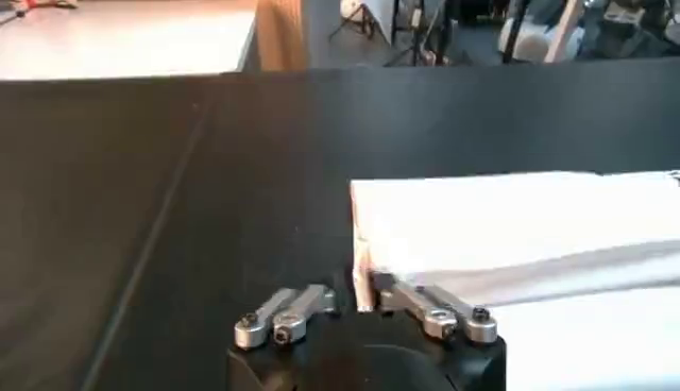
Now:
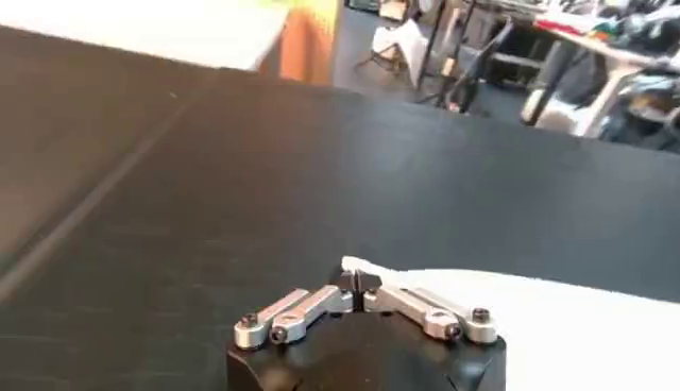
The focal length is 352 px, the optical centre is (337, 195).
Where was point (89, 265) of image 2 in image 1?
[191, 221]
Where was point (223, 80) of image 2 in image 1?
[229, 84]
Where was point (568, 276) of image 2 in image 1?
[503, 167]
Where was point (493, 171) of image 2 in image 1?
[448, 107]
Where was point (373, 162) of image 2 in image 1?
[355, 120]
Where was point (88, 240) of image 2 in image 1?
[183, 208]
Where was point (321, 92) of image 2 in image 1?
[304, 76]
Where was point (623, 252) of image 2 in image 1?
[545, 143]
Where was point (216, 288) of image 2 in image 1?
[271, 218]
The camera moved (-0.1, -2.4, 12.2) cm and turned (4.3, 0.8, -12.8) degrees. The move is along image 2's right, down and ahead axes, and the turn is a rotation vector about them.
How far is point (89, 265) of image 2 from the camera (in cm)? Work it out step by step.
Same point in image 1: (191, 221)
Lens distortion: small
With the camera's turn undone = (191, 221) rotated by (-4.3, -0.8, 12.8) degrees = (179, 214)
Shift in x = 179 - 89 = 90 px
Pixels from centre = 179 - 337 = -158 px
Depth = (focal length * move right - pixels from centre * move ahead) / shift = (352 * (-0.1) - (-158) * 12.2) / 90 = (-35.2 - (-1927.6)) / 90 = 1892.4 / 90 = 21.0 cm
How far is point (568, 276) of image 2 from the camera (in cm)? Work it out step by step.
Same point in image 1: (503, 167)
Lens distortion: small
With the camera's turn undone = (503, 167) rotated by (-4.3, -0.8, 12.8) degrees = (496, 230)
Shift in x = 496 - 568 = -72 px
Pixels from centre = 496 - 337 = 159 px
Depth = (focal length * move right - pixels from centre * move ahead) / shift = (352 * (-0.1) - 159 * 12.2) / (-72) = (-35.2 - 1939.8) / (-72) = -1975 / (-72) = 27.4 cm
